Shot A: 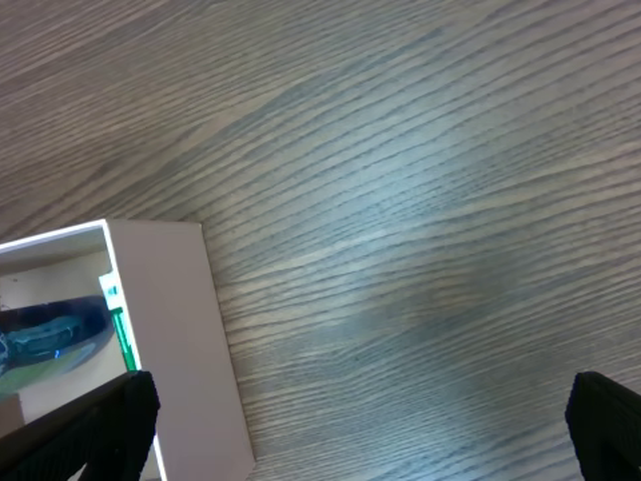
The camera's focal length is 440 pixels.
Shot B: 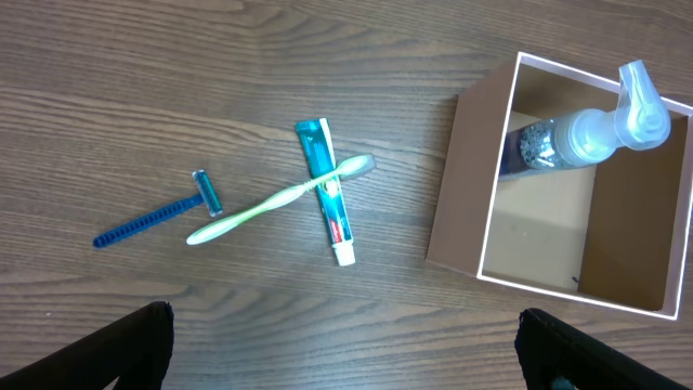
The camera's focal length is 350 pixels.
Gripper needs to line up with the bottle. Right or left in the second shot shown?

right

